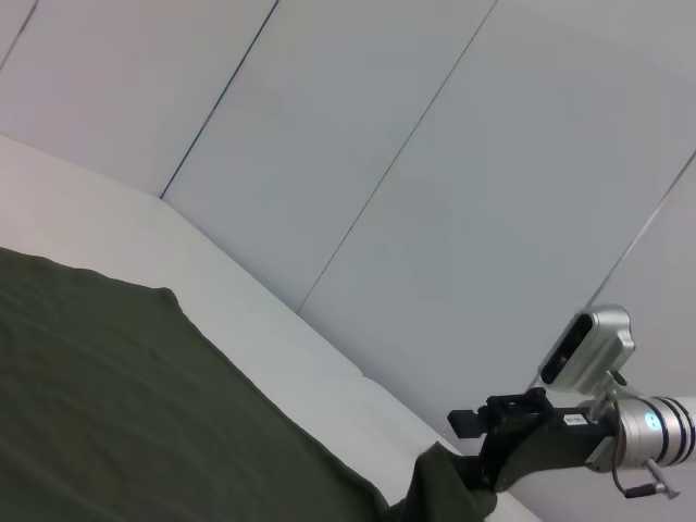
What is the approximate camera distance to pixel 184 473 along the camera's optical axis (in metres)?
0.457

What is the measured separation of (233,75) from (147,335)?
72.8cm

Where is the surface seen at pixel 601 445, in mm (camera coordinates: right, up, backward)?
(204, -141, -522)

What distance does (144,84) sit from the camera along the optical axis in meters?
1.110

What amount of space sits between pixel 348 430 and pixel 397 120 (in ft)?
1.818

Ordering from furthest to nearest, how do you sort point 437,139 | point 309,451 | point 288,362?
point 437,139, point 288,362, point 309,451

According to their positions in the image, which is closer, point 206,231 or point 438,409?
point 438,409

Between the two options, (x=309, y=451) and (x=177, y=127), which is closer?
(x=309, y=451)

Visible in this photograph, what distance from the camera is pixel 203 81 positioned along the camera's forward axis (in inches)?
46.92

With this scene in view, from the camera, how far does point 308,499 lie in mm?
528

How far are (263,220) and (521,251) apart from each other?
1.491 ft

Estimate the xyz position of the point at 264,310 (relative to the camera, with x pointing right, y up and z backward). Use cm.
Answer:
(-11.3, -6.7, -98.7)

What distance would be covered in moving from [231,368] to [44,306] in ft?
0.652

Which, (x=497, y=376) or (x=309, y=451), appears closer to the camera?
(x=309, y=451)

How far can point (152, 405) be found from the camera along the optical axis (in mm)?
519

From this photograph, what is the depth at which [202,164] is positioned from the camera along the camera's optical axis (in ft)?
4.072

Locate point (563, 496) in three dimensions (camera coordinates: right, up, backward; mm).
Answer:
(296, -307, -887)

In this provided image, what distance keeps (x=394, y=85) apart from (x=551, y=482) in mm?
653

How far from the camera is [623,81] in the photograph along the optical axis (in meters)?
0.939

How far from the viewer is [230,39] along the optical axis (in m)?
1.186

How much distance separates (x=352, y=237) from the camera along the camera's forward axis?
1.095 m

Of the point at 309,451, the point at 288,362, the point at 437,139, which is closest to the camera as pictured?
the point at 309,451

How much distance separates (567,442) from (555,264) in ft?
1.537
